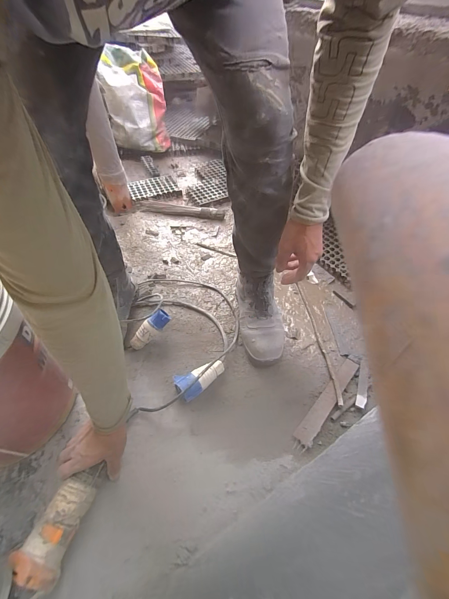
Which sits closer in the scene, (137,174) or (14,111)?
(14,111)

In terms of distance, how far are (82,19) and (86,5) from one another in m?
0.01

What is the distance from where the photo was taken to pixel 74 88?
1.133ft

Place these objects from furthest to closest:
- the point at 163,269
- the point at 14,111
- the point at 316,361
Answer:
the point at 163,269
the point at 316,361
the point at 14,111

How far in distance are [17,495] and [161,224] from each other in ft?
2.87

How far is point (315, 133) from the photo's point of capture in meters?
0.38

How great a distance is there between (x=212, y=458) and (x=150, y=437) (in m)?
0.14

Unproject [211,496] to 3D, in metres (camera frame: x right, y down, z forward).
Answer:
(-0.025, 0.365, 0.477)

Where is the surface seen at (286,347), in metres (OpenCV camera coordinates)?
(0.163, 0.127, 0.679)

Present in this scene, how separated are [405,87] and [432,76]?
61 mm

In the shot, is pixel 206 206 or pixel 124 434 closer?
pixel 124 434

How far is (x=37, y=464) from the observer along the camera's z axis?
51.4 cm

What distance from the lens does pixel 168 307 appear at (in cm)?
76.0

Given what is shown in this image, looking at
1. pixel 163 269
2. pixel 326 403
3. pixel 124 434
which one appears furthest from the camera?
pixel 163 269

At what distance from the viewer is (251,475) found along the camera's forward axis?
495 millimetres

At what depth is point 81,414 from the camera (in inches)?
22.42

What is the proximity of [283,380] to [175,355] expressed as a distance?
280mm

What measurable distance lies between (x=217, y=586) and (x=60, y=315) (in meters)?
0.47

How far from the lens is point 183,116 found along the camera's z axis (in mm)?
1620

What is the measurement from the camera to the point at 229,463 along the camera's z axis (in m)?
0.51

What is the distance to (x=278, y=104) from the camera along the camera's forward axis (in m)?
0.32

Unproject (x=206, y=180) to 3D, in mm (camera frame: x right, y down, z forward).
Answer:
(-84, -556, 1207)
